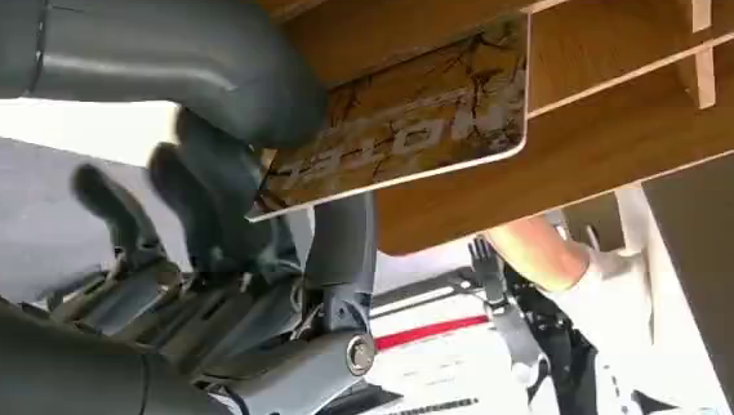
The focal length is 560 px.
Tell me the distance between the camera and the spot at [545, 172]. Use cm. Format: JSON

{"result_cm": 15.8}

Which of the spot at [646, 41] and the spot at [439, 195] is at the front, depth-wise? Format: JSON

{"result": "spot at [646, 41]"}

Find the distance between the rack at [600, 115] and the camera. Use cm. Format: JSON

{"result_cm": 15.5}

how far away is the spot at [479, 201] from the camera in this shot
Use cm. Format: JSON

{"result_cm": 16.3}

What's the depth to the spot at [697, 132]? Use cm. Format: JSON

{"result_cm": 14.5}

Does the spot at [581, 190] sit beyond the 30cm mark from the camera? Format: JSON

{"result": false}

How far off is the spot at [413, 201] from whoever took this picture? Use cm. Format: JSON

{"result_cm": 16.9}

